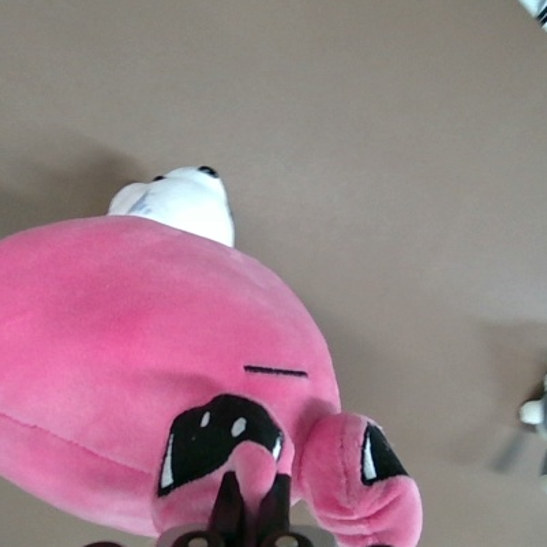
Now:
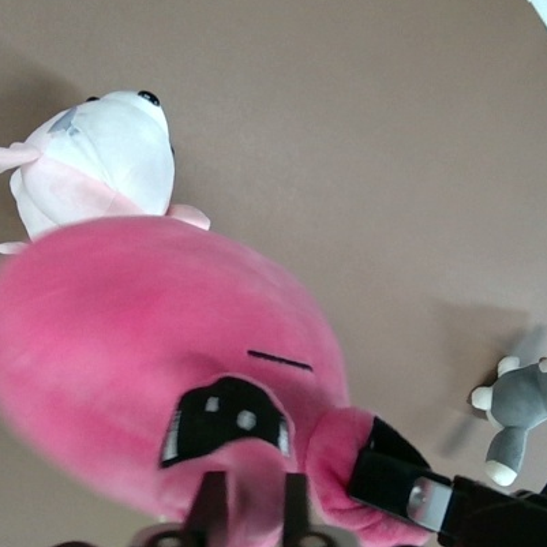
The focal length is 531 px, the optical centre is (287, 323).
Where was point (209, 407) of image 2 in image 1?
moved
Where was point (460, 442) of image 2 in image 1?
[513, 458]
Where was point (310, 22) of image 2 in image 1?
[341, 76]
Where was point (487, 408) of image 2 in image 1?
[538, 422]
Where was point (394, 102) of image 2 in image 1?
[425, 139]
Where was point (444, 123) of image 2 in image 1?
[474, 153]
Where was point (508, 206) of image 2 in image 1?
[543, 224]
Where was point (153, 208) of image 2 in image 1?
hidden
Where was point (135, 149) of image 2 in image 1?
[200, 219]
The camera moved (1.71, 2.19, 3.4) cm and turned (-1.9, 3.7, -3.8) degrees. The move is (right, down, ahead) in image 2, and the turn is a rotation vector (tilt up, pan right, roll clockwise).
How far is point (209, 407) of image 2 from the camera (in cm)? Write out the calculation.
In image 1: it moved, so can't triangulate
Depth ~ 19.3 cm
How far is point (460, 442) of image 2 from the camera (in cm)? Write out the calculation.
In image 1: (513, 458)
Lens distortion: small
With the camera's turn undone = (513, 458) rotated by (1.9, -3.7, 3.8) degrees = (463, 449)
Disparity in y = 449 - 442 = 7 px, too small to triangulate
Depth ~ 93.9 cm
